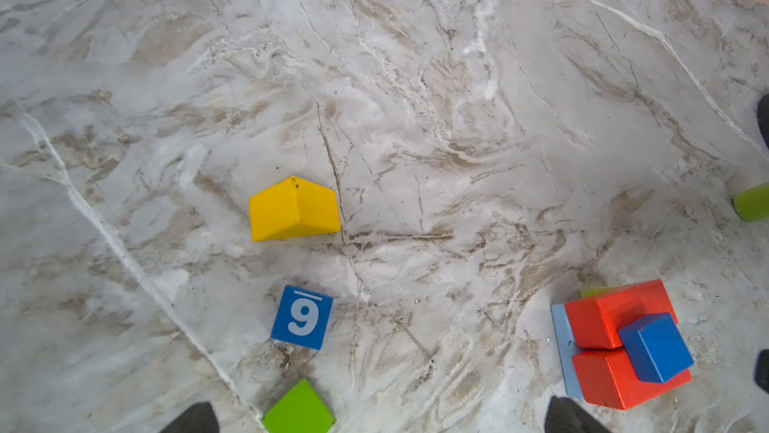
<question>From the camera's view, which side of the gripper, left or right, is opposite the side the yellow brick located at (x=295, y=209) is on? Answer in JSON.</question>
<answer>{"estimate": "right"}</answer>
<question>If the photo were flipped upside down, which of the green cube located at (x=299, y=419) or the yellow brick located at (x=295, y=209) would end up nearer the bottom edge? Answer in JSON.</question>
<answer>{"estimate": "the yellow brick"}</answer>
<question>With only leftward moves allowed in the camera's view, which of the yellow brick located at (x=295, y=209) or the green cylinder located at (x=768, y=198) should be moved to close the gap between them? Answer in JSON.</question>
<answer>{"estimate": "the green cylinder"}</answer>
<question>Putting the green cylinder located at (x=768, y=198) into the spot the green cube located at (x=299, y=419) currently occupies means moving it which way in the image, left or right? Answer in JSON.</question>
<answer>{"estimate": "left"}</answer>
